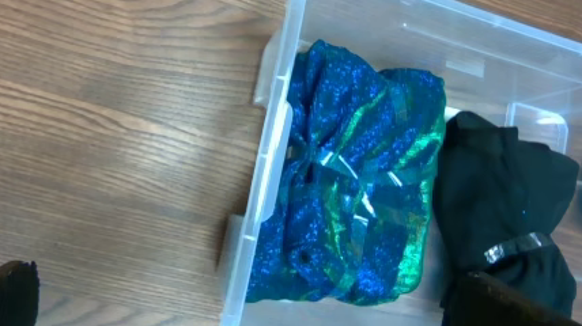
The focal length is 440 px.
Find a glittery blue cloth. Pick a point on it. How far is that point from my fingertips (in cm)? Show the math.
Where the fingertips would meet: pixel (244, 287), depth ≈ 9.5 cm
Glittery blue cloth: pixel (343, 232), depth ≈ 34.3 cm
Forward = object depth − fingertip depth = 34.3 − 9.5 = 24.8 cm
Right of the fingertips ≈ 7.4 cm
Down from the fingertips ≈ 4.5 cm
Total distance = √(forward² + right² + down²) = √(24.8² + 7.4² + 4.5²) = 26.3 cm
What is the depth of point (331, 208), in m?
0.340
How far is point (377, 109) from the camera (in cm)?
36.2
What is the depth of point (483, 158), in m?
0.392
